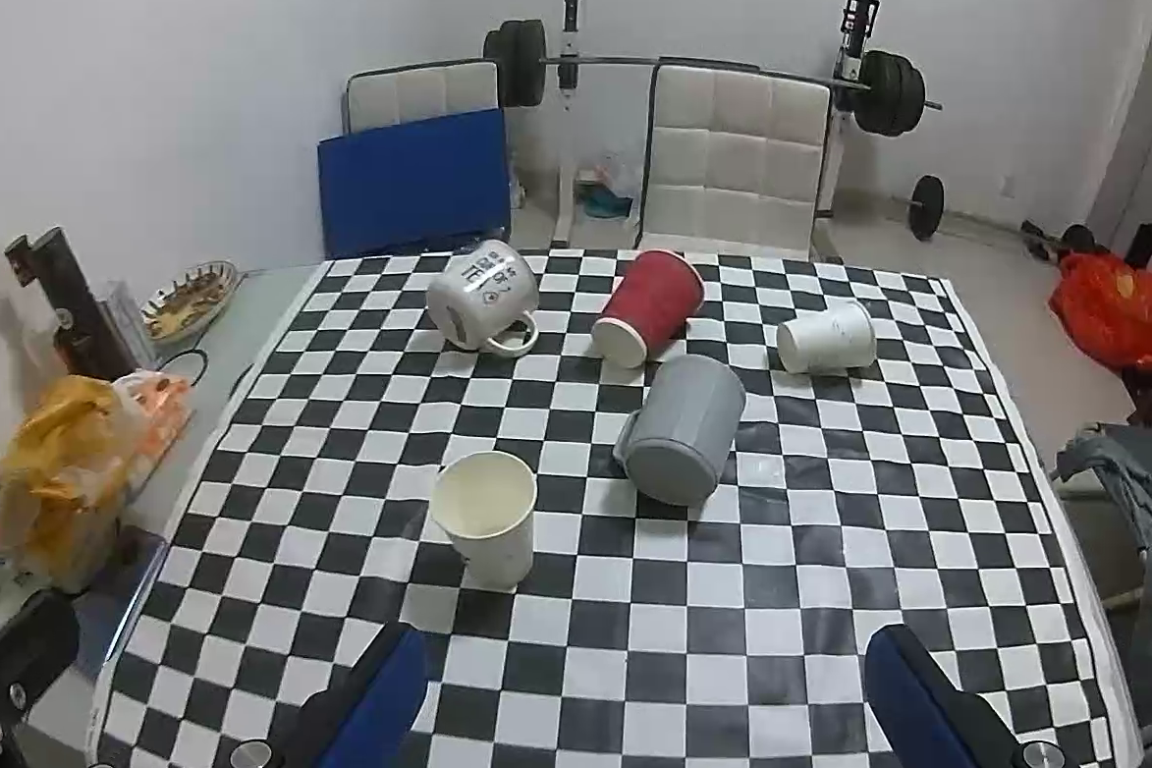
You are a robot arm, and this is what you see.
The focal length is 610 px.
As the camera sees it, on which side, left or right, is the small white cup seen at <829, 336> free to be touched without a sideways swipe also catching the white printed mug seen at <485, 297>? right
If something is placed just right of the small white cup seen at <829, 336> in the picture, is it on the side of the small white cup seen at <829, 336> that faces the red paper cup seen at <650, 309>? no
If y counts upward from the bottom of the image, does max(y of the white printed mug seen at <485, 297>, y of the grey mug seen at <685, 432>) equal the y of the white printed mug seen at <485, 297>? yes
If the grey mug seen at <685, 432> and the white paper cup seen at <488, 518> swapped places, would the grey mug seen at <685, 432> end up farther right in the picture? no
